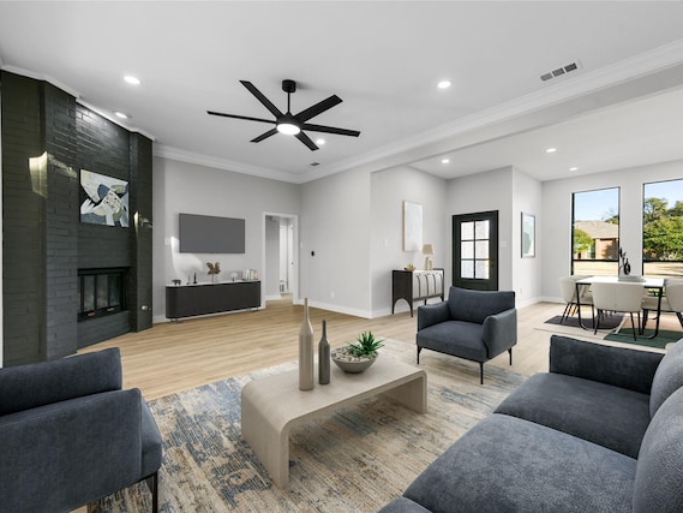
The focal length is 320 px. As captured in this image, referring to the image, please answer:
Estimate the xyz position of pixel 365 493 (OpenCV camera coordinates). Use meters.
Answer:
(0.12, 1.17, 1.59)

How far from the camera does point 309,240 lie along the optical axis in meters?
7.17

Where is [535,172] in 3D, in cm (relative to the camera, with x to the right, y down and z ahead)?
(417, -180, 682)

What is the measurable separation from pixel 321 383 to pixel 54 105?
13.4 feet

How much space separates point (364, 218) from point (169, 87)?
3.47m

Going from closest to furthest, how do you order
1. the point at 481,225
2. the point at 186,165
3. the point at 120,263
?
the point at 120,263 → the point at 186,165 → the point at 481,225

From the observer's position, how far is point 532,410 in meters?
1.52

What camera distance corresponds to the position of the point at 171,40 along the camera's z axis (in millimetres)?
2769

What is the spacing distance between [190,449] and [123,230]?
3.93m

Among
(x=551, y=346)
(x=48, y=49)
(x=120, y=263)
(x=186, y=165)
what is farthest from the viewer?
(x=186, y=165)

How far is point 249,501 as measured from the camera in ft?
5.06

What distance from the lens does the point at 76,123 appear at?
3.88 metres

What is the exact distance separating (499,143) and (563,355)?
4113mm

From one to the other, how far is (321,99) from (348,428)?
11.2ft

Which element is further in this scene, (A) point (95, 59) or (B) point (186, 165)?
(B) point (186, 165)

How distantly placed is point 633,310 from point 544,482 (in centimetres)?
443

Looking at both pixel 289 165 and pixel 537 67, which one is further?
pixel 289 165

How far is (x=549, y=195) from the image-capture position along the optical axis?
7.53m

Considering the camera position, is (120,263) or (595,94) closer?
(595,94)

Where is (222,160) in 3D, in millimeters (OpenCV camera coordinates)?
(-2219, -1797, 6079)

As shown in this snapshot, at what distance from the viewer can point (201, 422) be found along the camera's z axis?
2.26 m

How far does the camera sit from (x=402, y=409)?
2409 mm

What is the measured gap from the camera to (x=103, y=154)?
4372mm
